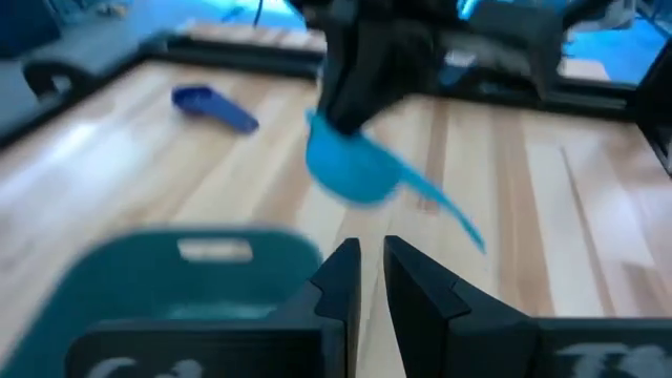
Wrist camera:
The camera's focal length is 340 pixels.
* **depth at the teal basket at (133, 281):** 22.3 cm
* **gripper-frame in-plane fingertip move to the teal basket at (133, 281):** Left: 14.6 cm and down: 7.6 cm
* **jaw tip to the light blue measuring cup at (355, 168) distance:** 8.3 cm
